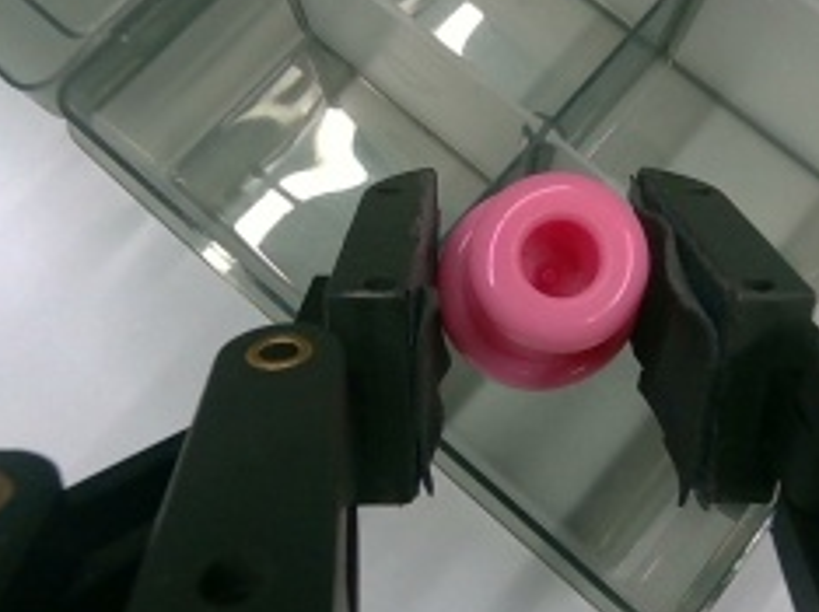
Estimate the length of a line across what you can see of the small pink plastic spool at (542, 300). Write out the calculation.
Physical size: about 2.6 cm
Edges: (542, 176), (542, 386)
Size in the image = 386 - 176 = 210 px
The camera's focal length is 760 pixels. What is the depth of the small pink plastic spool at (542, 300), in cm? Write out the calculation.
Depth = focal length * physical size / size in the image = 760 * 2.6 / 210 = 9.4 cm
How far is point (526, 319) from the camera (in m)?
0.09
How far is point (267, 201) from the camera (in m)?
0.16
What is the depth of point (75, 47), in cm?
14.4
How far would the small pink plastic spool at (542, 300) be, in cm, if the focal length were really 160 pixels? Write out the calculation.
Depth = focal length * physical size / size in the image = 160 * 2.6 / 210 = 2.0 cm
